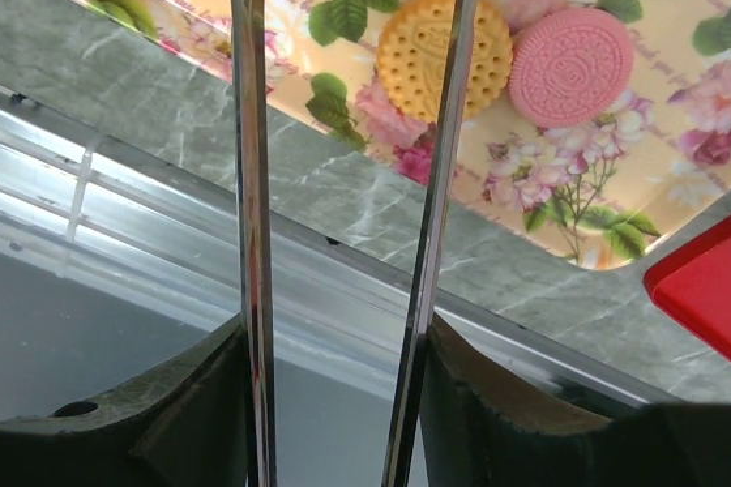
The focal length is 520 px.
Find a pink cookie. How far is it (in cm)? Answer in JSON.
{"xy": [575, 55], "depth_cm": 18.3}
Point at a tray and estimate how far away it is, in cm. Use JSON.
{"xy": [598, 191], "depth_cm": 22.9}
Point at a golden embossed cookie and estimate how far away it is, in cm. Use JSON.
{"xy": [413, 48], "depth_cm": 18.1}
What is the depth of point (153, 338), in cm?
31.1
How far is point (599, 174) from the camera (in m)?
0.223
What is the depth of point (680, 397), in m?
0.329
